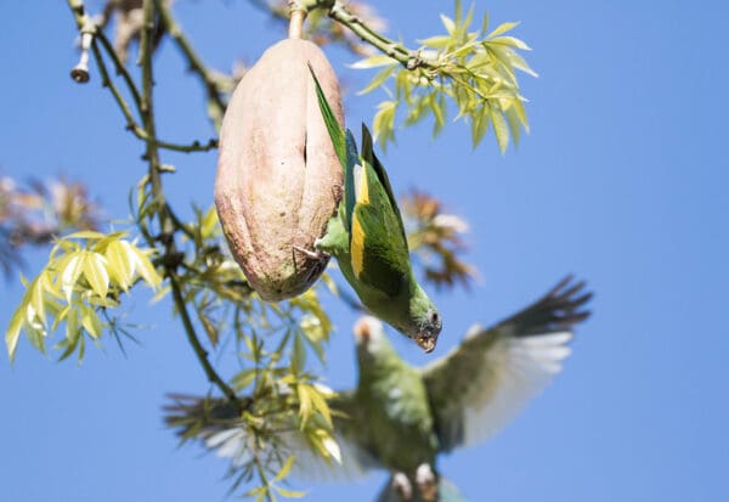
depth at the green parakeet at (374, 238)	1.2 meters
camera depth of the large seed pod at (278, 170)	1.2 meters
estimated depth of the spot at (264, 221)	1.2 meters
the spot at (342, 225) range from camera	1.2 meters
